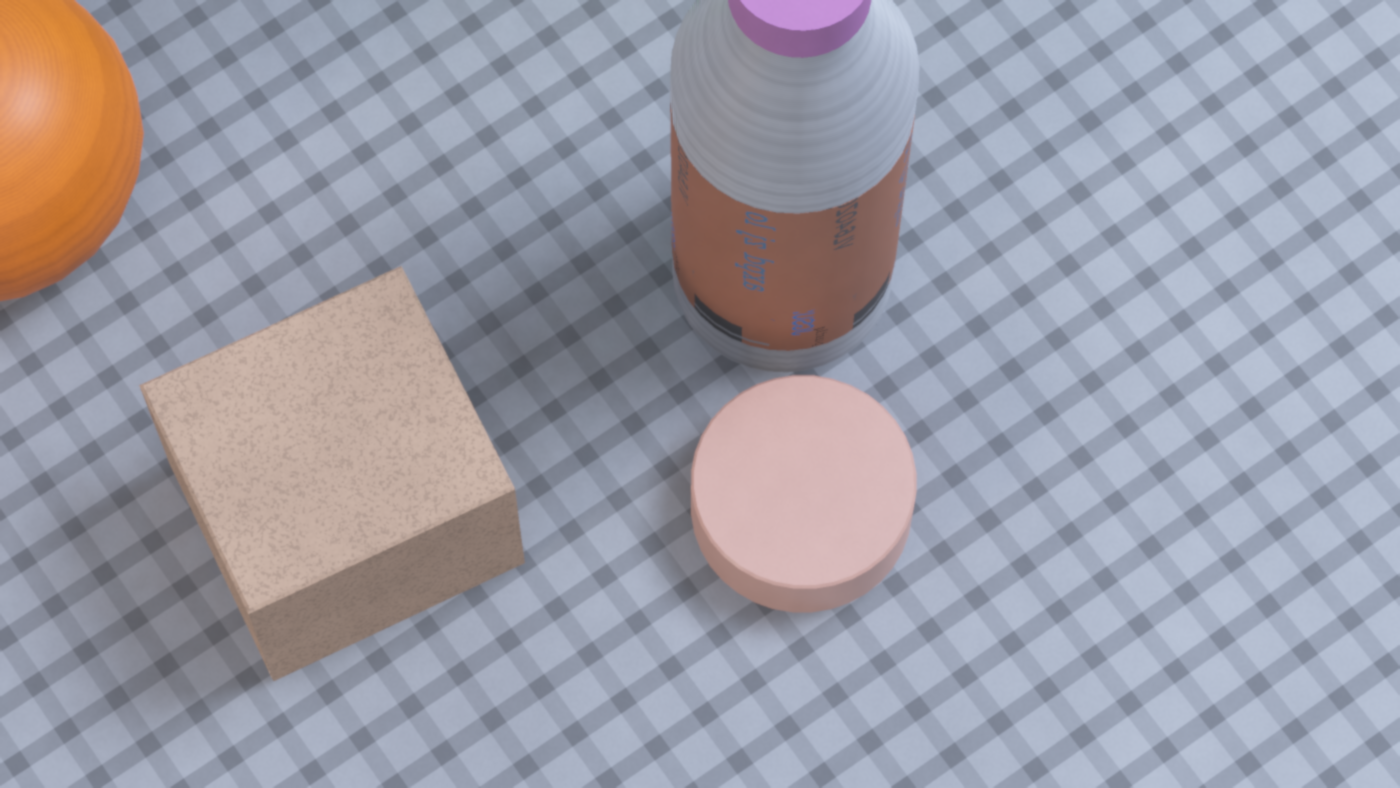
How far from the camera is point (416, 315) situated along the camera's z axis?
2.859ft

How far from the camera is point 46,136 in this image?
2.874 feet

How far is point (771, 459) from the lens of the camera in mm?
898

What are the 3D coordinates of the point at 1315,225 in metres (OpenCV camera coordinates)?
(0.151, -0.041, 0.941)

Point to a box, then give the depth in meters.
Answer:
[337, 472], 0.858 meters

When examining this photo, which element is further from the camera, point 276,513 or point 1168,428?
point 1168,428

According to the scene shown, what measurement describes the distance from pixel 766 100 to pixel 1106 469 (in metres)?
0.164

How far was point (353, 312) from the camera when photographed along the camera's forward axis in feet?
2.860

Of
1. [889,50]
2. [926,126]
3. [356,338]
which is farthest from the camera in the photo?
[926,126]

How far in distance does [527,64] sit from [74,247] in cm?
12.8

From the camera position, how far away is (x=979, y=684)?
0.900 metres

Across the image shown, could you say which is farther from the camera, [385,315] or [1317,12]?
[1317,12]

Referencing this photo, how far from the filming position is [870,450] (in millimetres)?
899

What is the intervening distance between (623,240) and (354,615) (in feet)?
0.396

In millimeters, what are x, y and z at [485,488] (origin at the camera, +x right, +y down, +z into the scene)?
(-48, 21, 857)

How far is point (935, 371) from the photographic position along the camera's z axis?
3.042ft

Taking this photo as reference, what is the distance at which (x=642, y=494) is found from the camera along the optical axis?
91.6 centimetres

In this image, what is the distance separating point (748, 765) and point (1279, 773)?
12.4 cm
